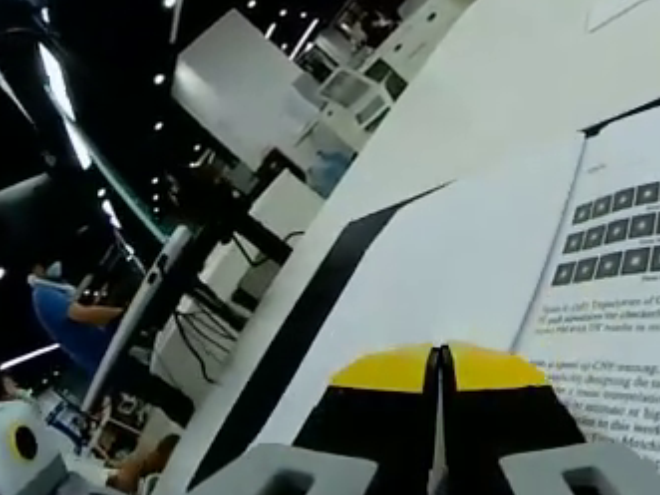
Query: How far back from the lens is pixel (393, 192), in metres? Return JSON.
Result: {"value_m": 0.383}
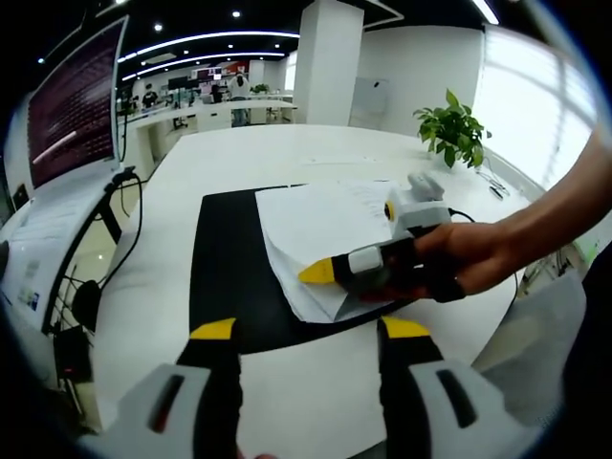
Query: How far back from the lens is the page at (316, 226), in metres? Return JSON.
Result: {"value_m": 0.329}
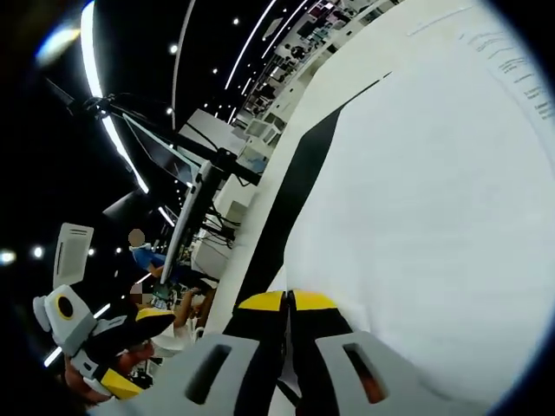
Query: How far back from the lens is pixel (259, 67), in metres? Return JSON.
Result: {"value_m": 4.144}
